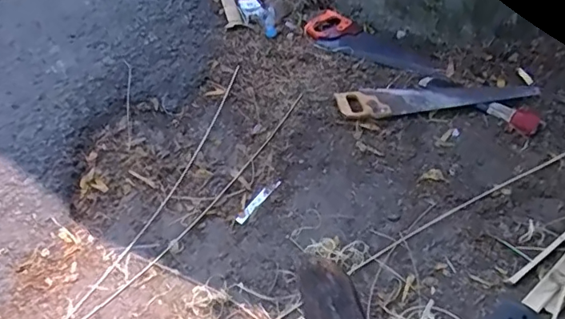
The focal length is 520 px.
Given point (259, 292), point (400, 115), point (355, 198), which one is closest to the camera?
point (259, 292)

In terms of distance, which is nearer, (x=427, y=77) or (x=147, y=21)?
(x=427, y=77)

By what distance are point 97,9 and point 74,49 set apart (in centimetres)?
22.9

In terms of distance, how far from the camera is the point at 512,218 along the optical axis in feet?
3.772

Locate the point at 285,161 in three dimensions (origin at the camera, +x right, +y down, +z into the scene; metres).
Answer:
(0.007, 0.005, 1.319)

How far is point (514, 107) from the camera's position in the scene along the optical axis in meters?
1.359

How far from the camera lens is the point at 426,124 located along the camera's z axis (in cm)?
138.0

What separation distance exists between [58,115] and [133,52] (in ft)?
1.046

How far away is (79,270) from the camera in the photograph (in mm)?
1118

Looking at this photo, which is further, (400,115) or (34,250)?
(400,115)

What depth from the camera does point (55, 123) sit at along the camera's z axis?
1.372 m

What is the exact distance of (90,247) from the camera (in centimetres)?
116.2

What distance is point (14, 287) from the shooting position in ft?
3.536

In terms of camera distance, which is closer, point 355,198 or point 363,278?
point 363,278

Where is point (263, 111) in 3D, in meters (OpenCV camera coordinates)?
(-0.053, -0.136, 1.463)

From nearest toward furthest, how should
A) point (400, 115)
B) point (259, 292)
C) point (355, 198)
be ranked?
point (259, 292)
point (355, 198)
point (400, 115)

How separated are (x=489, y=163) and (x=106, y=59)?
1.114 m

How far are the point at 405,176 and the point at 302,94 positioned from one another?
40.2cm

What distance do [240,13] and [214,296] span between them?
1018mm

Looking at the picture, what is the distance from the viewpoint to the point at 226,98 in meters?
1.496

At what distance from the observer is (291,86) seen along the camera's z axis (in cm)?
152.2

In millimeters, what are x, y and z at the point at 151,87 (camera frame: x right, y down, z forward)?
(-376, -206, 1501)

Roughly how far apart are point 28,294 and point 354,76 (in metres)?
1.013
